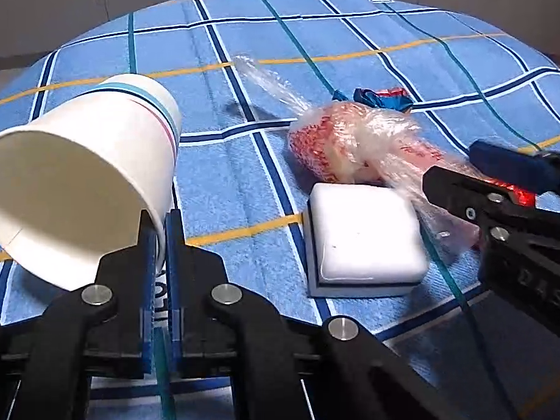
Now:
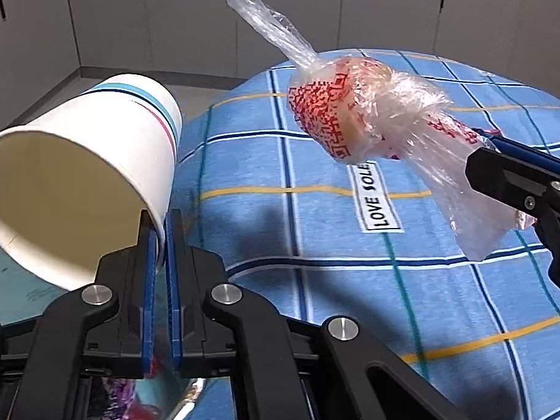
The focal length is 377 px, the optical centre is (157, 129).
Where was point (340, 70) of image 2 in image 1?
moved
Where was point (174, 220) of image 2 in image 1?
on the gripper
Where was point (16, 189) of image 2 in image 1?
moved
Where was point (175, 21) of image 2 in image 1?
out of view
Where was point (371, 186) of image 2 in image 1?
hidden
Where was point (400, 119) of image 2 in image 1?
moved
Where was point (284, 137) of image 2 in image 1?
hidden
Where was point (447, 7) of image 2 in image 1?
out of view
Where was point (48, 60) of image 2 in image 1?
out of view
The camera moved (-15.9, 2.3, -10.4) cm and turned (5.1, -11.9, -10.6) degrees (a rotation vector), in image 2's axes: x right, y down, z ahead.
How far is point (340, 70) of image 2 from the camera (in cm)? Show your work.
Same point in image 1: it moved, so can't triangulate
Depth ≈ 15.5 cm
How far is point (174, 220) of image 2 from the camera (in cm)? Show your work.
Same point in image 1: it moves with the camera, so can't triangulate
Depth ≈ 11.4 cm
